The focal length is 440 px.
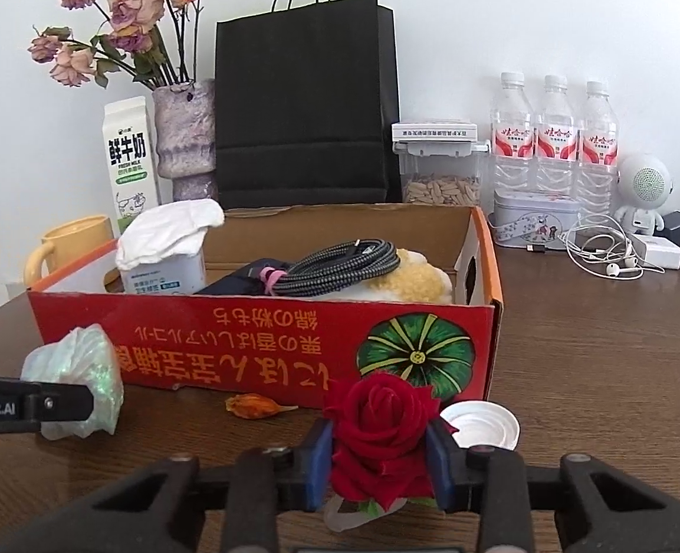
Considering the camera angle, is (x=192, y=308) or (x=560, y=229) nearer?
(x=192, y=308)

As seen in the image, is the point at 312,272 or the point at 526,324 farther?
the point at 526,324

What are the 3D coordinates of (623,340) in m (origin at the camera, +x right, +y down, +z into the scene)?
(0.222, 0.045, 0.290)

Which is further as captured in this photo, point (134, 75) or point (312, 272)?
point (134, 75)

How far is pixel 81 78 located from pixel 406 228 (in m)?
0.557

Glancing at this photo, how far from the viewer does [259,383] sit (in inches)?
9.69

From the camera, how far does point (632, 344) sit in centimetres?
28.2

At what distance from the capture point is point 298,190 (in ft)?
1.984

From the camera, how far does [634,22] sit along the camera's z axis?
0.464 meters

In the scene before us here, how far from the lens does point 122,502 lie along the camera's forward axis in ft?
0.228

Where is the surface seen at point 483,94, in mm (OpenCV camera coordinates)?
(204, -273, 583)

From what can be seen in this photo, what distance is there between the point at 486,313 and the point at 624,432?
11.4 centimetres

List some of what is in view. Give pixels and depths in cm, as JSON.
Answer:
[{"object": "white cap", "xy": [482, 425], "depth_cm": 20.1}]

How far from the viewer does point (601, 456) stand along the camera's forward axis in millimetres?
184

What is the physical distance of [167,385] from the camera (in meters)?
0.269

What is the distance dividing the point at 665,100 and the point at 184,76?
28.53 inches

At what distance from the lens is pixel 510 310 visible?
13.81 inches

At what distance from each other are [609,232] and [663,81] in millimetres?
268
